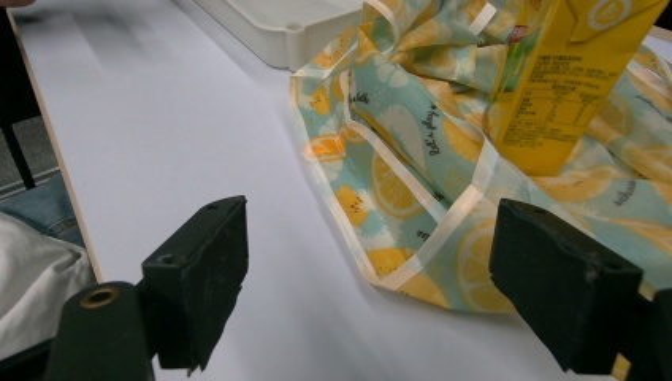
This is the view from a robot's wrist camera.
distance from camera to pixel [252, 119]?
Its depth is about 26.0 cm.
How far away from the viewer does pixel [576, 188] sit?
Estimated at 18.6 cm.
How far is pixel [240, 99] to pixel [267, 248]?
About 14.5 cm.
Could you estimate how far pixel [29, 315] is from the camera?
Approximately 23.5 cm.
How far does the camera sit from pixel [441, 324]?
Somewhere near 15.7 cm.
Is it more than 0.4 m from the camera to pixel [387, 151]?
no
